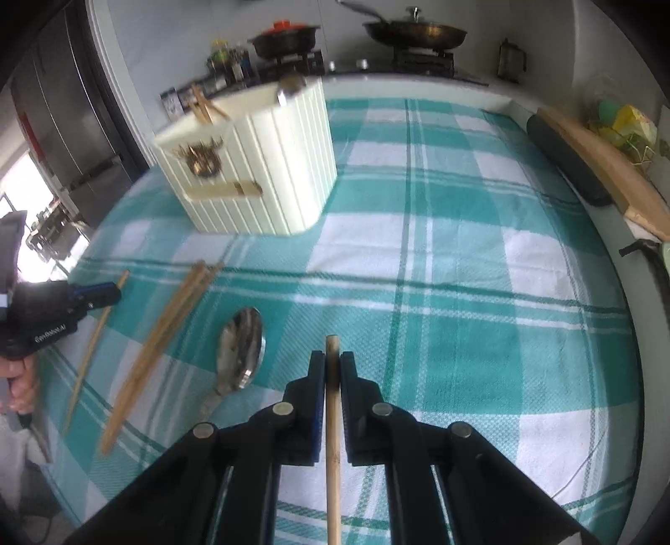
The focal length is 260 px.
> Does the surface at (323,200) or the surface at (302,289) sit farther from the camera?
The surface at (323,200).
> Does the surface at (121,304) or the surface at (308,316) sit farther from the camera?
The surface at (121,304).
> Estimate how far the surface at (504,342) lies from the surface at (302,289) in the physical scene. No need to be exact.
16cm.
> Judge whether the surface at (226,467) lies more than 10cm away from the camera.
Nope.
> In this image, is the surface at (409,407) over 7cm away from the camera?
Yep.
